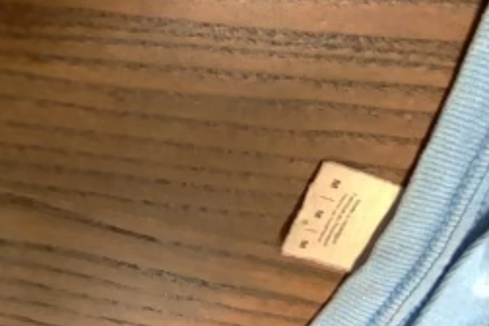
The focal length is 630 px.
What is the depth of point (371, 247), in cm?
16.8
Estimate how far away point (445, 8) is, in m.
0.14
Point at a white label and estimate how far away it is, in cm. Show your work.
Location: (350, 198)
Edges: (321, 262), (361, 171)
Size in pixels = sqrt((361 - 321)^2 + (262 - 171)^2) = 99 px
Actual size: about 2.6 cm
Depth = focal length * actual size / size in pixels = 630 * 2.6 / 99 = 16.5 cm
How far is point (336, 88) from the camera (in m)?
0.15
